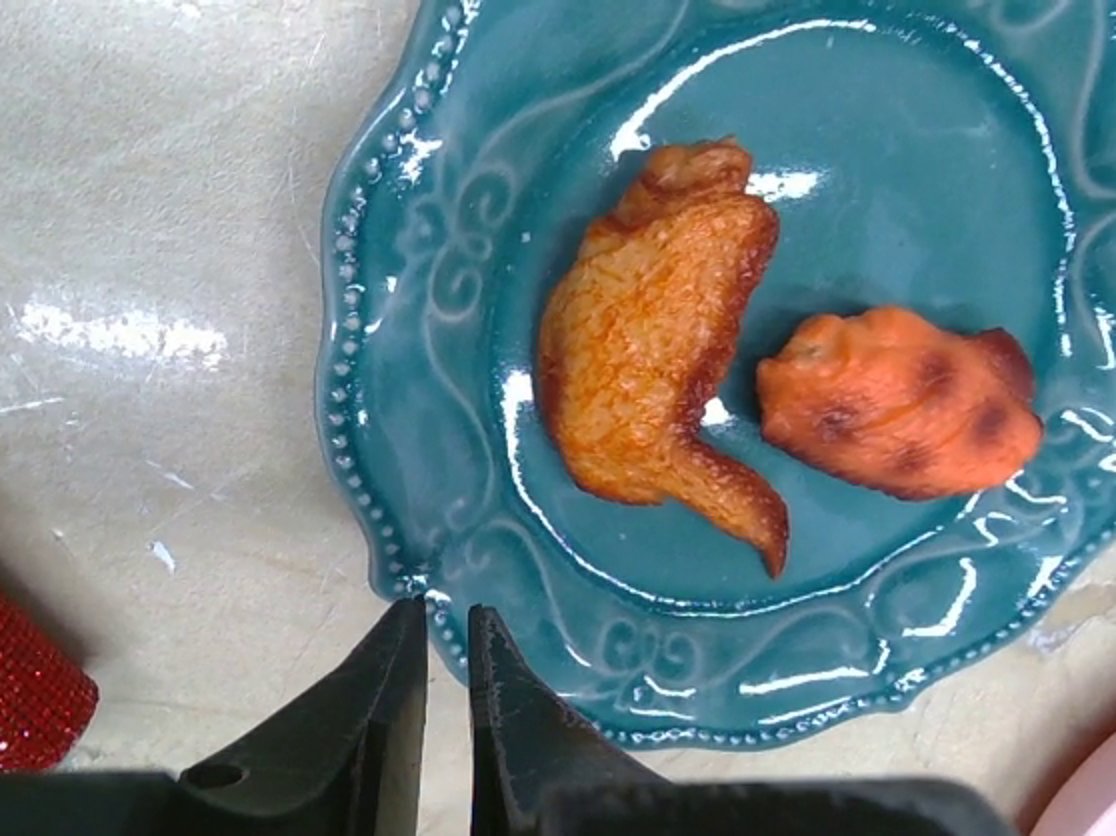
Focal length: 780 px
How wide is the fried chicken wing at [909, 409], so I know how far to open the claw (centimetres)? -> Roughly 4.1 cm.
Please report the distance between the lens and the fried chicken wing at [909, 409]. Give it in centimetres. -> Approximately 17.0 cm.
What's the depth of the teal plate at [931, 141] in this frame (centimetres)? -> The depth is 17.5 cm.
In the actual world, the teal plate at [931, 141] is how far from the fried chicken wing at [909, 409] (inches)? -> 2.4 in
